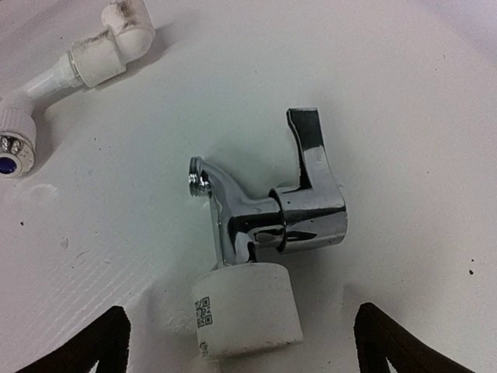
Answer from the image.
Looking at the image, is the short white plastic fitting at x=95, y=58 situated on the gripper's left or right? left
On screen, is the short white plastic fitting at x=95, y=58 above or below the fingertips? above
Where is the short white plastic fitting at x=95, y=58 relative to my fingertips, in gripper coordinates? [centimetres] 9.7 left, 9.9 up, 10.2 forward
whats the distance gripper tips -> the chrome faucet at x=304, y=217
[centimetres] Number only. 4.8
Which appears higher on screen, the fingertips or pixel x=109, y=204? pixel x=109, y=204
